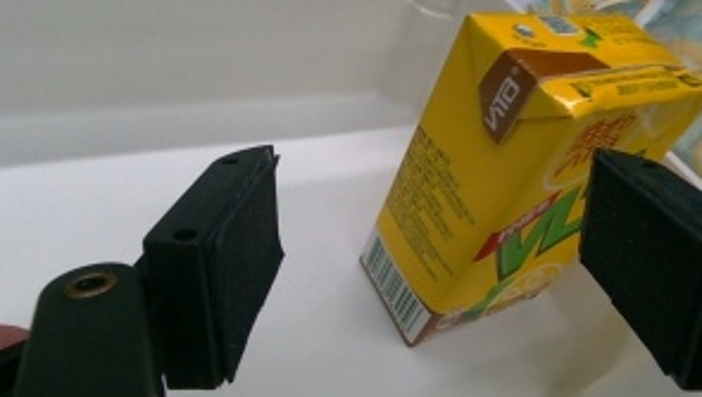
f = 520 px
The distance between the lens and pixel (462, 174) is 0.140 m.
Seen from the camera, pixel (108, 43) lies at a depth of 0.206 m.
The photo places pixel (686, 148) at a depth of 0.208 m.
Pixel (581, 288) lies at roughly 0.192 m from the camera.
